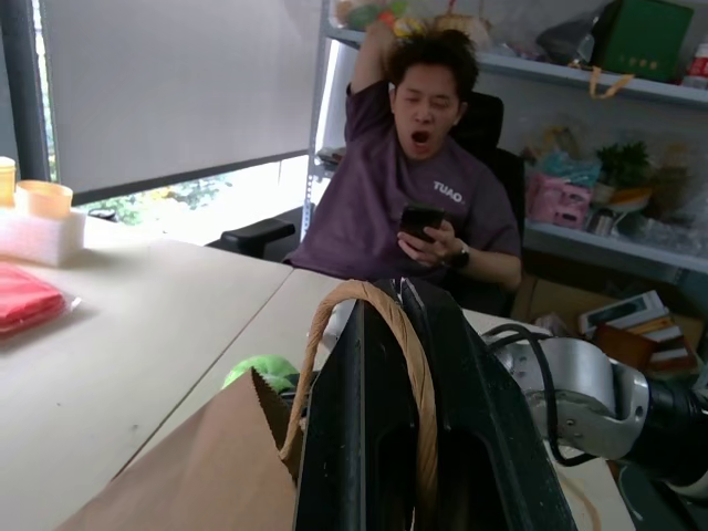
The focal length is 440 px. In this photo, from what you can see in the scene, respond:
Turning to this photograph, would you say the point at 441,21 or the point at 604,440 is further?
the point at 441,21

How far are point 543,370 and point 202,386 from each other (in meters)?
0.306

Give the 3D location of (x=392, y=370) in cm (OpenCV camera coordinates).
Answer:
(0.6, 1.6, 6.6)

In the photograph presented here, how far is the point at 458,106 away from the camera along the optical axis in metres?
0.953

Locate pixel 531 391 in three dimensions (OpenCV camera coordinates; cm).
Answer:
(12.1, 8.6, 29.6)

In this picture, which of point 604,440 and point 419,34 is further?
point 419,34

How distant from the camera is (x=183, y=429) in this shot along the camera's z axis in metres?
0.170

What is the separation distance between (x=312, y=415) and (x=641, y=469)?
340mm

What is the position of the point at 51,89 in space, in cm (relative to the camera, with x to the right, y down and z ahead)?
(-59.3, -34.5, 84.1)

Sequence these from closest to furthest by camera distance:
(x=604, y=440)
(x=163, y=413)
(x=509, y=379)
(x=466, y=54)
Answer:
(x=509, y=379), (x=604, y=440), (x=163, y=413), (x=466, y=54)

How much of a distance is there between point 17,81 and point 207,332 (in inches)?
27.02

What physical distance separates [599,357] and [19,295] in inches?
21.30

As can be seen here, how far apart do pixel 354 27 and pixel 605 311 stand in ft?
4.292

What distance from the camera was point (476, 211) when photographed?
107.5cm

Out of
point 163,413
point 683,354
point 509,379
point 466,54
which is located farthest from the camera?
point 683,354

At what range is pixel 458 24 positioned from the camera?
141.7 cm

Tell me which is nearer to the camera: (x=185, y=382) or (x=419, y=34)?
(x=185, y=382)

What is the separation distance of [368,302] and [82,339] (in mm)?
472

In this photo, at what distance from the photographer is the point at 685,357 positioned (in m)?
1.323

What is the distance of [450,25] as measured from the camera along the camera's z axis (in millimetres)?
1424

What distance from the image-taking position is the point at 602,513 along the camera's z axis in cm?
36.5

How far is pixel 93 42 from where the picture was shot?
90.2cm

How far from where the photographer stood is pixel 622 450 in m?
0.291
